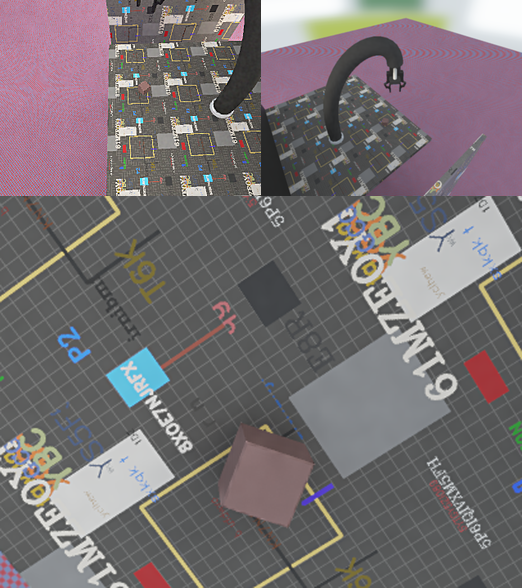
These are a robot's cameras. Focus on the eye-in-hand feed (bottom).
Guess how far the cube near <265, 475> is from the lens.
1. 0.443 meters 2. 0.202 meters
1.
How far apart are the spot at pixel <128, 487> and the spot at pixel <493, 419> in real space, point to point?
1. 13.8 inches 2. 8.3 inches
2.
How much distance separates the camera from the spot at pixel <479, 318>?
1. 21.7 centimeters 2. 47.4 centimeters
2.
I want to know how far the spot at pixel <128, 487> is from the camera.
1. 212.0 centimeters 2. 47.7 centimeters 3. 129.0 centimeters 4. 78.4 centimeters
2.
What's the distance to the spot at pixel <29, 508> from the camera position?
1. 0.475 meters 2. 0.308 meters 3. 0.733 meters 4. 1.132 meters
1.
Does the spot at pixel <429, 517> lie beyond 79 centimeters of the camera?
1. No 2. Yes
1.
